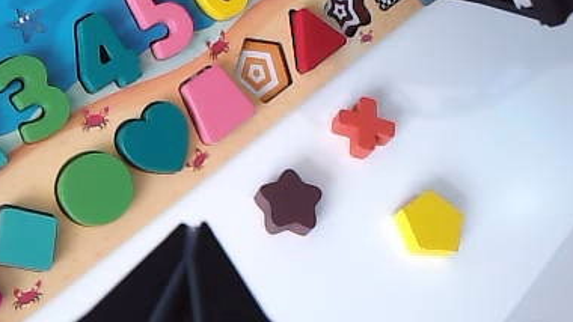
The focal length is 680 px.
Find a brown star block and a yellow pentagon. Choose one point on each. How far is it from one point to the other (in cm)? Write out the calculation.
Brown star block: at (285, 200), depth ≈ 34.8 cm
Yellow pentagon: at (430, 220), depth ≈ 36.9 cm
Difference in the image plane ≈ 8.1 cm
Depth difference = 36.9 - 34.8 = 2.1 cm
Straight-line distance = √(difference in the image plane² + depth difference²) = √(8.1² + 2.1²) = 8.4 cm
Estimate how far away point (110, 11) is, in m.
0.334
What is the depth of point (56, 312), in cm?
30.6
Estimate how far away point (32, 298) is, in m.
0.300
